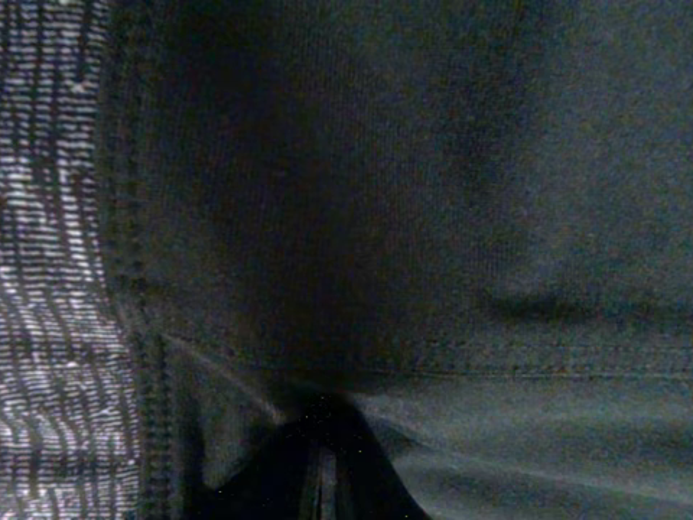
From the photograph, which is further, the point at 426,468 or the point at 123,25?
the point at 426,468

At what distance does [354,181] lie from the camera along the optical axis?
0.080 meters

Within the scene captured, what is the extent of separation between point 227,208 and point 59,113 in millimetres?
29

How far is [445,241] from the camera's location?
3.27 inches

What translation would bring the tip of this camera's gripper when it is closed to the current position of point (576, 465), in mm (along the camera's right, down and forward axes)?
(54, 11, 7)

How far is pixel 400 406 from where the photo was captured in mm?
90

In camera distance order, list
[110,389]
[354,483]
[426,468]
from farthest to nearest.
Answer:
1. [426,468]
2. [110,389]
3. [354,483]

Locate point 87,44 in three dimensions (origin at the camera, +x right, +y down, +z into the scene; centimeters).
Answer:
(-4.0, -3.3, 7.0)

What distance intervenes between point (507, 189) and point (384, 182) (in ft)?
0.070

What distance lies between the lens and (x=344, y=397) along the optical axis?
0.298 feet

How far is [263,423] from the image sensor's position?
0.092 m

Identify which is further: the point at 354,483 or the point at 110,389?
the point at 110,389

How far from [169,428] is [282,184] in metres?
0.051

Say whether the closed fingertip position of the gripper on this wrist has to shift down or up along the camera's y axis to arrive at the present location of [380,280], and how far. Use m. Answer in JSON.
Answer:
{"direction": "up", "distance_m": 0.030}

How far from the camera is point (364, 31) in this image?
7.4 cm

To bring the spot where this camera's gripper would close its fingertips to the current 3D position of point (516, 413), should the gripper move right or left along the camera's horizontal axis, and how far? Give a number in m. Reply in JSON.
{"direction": "right", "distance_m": 0.037}

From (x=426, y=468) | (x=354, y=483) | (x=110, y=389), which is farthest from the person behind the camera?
(x=426, y=468)

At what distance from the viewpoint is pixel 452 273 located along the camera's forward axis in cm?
8.5

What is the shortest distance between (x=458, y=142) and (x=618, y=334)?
4.7 cm

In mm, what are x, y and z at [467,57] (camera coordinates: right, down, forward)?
(20, -33, 77)

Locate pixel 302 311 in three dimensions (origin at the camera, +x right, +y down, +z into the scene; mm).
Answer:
(-8, 9, 84)

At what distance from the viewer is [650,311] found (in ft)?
0.293

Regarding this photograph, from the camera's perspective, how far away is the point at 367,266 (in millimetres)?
84

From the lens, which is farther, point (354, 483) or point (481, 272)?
point (481, 272)

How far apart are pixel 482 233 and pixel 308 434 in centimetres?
4.6

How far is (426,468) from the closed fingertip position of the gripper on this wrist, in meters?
0.026
